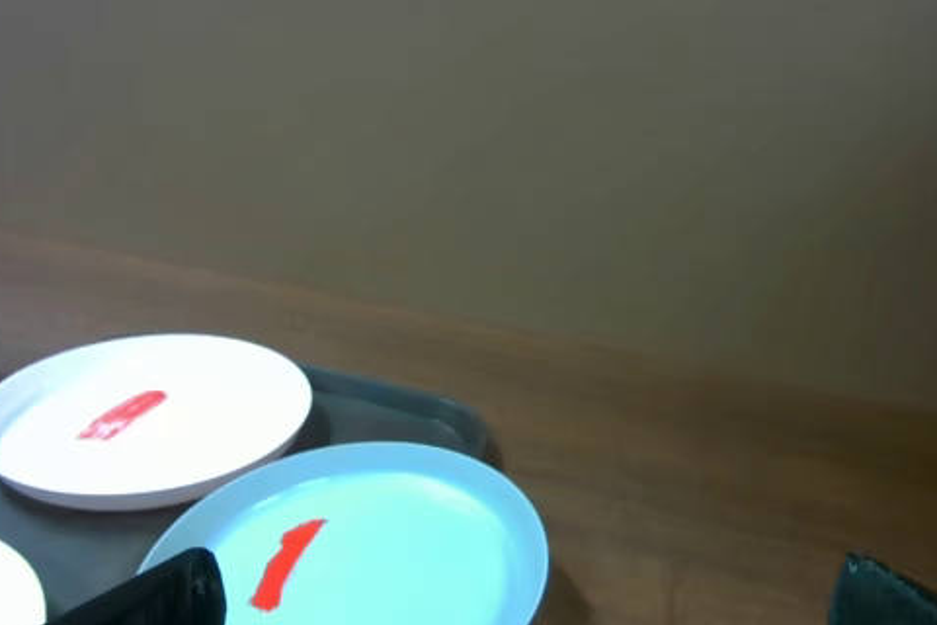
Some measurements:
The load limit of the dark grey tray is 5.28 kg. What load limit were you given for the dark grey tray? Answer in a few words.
5.28 kg

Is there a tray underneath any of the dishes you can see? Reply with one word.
Yes

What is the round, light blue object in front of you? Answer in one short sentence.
It is a plate with a red mark on it.

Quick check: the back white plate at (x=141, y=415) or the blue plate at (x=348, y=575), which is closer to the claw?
The nearer one: the blue plate.

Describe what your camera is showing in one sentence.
A white plate and a light blue plate, each with a red mark, are at a dark grey tray on a brown wooden surface, with part of another white object at the left edge and dark gripper fingers at the bottom.

